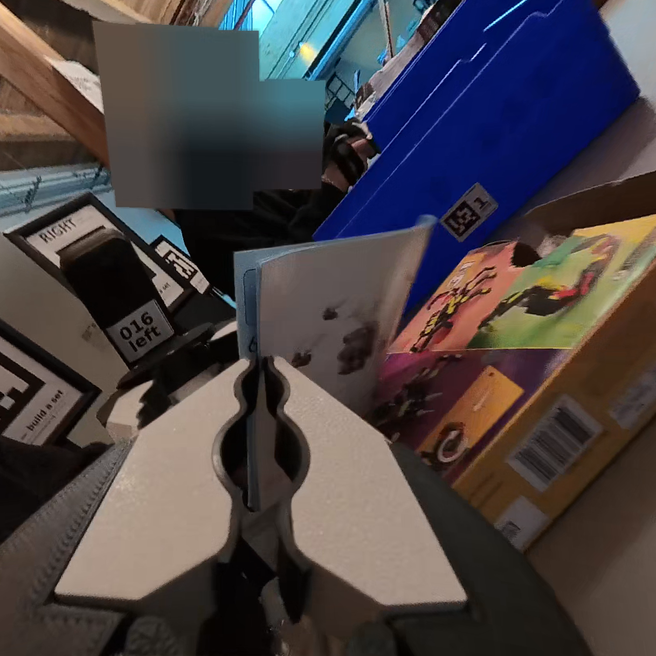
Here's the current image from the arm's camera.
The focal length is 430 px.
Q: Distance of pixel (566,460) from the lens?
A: 17.1 centimetres
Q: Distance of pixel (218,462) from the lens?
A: 8.3 centimetres
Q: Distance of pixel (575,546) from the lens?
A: 16.1 centimetres
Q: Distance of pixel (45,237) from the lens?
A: 78.1 centimetres
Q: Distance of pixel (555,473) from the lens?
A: 17.0 centimetres
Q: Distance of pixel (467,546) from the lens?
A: 7.1 centimetres
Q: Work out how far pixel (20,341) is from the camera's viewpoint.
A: 71.1 centimetres
